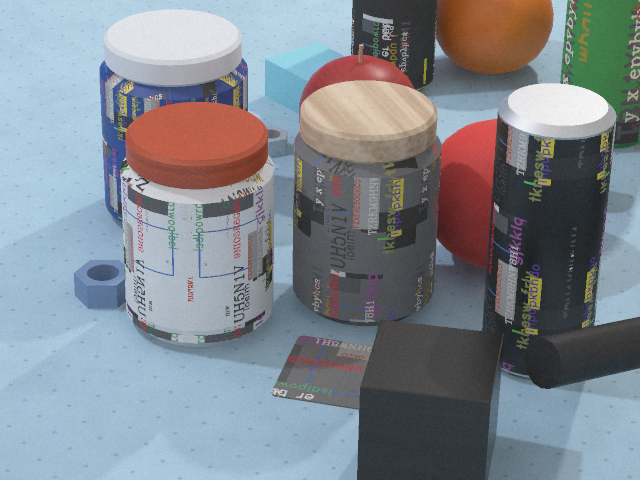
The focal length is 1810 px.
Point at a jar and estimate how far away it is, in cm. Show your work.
Pixel: (198, 223)
Edges: (197, 102), (197, 346)
Size in pixels = 346 - 102 = 244 px
Real size ≈ 11.8 cm
Depth = focal length × real size / size in pixels = 1810 × 11.8 / 244 = 87.5 cm
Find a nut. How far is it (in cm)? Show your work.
Pixel: (101, 284)
Edges: (74, 284), (124, 284)
Size in pixels = 124 - 74 = 50 px
Real size ≈ 2.6 cm
Depth = focal length × real size / size in pixels = 1810 × 2.6 / 50 = 94.1 cm
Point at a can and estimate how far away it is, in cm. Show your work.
Pixel: (547, 215)
Edges: (490, 225), (603, 238)
Size in pixels = √((603 - 490)² + (238 - 225)²) = 114 px
Real size ≈ 5.2 cm
Depth = focal length × real size / size in pixels = 1810 × 5.2 / 114 = 82.6 cm
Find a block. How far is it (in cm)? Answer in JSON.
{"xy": [429, 403], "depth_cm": 75.1}
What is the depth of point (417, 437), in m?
0.760
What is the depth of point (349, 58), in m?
1.029
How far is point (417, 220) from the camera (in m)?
0.873
